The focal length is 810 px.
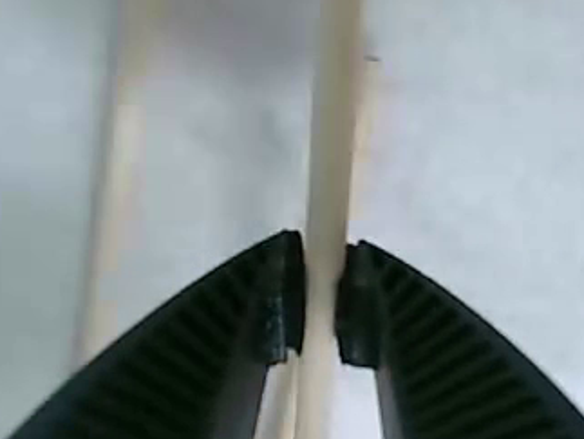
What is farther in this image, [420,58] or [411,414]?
[420,58]

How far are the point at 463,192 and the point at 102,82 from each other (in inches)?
2.80

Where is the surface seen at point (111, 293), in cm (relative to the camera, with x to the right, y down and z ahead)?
(-3.6, 1.5, 17.0)

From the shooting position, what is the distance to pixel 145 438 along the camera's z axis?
0.312 ft

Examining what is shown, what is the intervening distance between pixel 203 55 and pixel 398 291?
2.30 inches

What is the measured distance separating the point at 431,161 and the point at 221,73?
1.69 inches

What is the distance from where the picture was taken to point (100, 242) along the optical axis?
0.17 meters

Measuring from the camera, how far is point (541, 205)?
15.6 centimetres

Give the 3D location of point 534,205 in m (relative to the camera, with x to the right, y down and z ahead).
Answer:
(0.047, -0.003, 0.156)

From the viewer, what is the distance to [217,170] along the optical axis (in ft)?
0.52

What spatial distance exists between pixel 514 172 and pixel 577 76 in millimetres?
22

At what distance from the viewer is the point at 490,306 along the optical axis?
0.543 feet

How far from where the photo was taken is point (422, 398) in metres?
0.10

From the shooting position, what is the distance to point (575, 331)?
16.6cm

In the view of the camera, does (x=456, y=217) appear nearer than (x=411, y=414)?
No

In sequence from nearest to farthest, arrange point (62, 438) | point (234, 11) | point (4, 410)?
point (62, 438)
point (234, 11)
point (4, 410)

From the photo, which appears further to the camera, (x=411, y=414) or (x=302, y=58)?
(x=302, y=58)

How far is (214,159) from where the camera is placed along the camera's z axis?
0.516ft

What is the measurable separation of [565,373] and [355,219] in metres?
0.06

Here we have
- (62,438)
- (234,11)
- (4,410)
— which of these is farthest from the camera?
(4,410)

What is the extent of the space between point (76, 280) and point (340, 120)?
6.3cm

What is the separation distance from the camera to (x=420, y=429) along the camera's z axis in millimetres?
97

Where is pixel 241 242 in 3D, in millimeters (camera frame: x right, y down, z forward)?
(-10, 5, 164)
